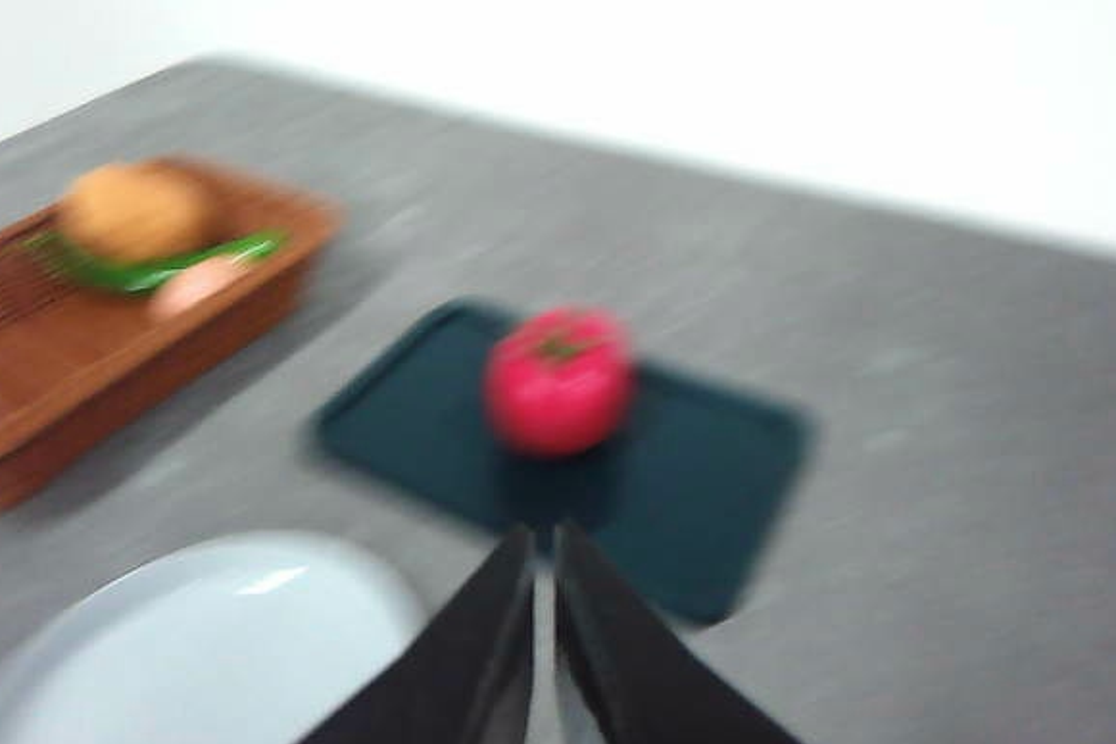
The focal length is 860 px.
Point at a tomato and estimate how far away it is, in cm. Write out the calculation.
Location: (559, 381)
Edges: (485, 381), (632, 381)
Apparent span = 632 − 485 = 147 px
Physical span ≈ 8.3 cm
Distance = focal length × physical span ÷ apparent span = 860 × 8.3 ÷ 147 = 48.6 cm
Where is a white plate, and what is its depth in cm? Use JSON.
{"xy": [193, 669], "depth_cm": 39.3}
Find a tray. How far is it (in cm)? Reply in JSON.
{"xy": [31, 366], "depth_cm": 55.8}
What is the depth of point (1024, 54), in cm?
60.8
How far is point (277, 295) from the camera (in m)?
0.574
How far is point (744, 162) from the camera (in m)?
0.754
